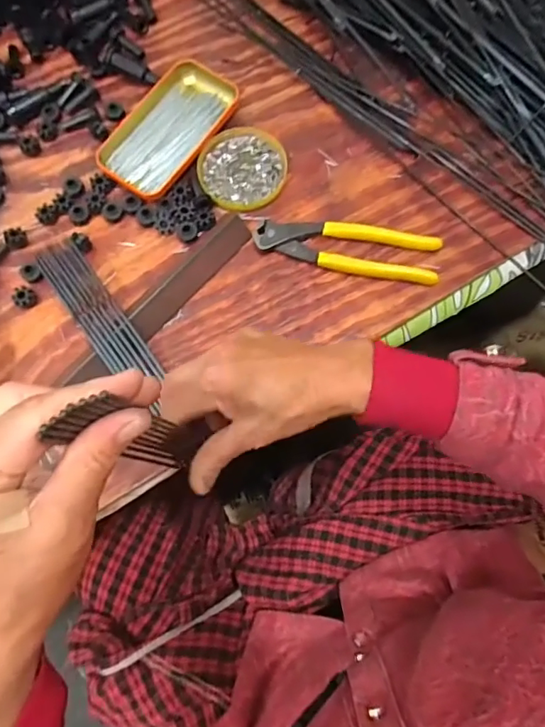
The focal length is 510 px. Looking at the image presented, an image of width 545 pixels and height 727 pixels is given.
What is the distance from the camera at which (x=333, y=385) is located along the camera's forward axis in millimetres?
325

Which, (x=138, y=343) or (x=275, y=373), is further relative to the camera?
(x=138, y=343)

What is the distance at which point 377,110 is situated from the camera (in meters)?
0.50

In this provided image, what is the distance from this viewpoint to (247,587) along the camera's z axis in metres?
0.53

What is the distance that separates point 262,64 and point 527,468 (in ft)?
1.52

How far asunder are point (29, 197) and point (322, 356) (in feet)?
1.15

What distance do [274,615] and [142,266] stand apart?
1.189 feet

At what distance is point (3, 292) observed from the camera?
0.47 metres

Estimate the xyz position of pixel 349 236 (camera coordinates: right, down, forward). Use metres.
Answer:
(0.070, -0.116, 0.464)

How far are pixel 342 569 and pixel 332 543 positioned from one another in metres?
0.03

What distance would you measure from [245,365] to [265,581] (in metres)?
0.30

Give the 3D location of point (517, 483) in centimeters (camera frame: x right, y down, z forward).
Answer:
(16.7, 8.2, 34.7)

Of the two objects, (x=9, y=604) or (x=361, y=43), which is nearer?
(x=9, y=604)

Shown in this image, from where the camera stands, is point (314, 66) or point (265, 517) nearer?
point (314, 66)

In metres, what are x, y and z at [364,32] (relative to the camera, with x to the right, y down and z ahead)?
(0.092, -0.332, 0.510)

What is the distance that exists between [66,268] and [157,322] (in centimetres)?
8.8

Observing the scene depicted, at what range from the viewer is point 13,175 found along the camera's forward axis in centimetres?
49.9

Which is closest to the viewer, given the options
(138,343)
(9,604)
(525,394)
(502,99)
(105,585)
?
(9,604)

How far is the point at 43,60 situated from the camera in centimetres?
53.8

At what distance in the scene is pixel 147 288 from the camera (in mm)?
460

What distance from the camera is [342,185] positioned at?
1.602 feet

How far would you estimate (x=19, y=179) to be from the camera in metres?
0.50

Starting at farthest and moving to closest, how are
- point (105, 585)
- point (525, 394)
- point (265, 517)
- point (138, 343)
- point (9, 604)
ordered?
point (265, 517) > point (105, 585) > point (138, 343) > point (525, 394) > point (9, 604)
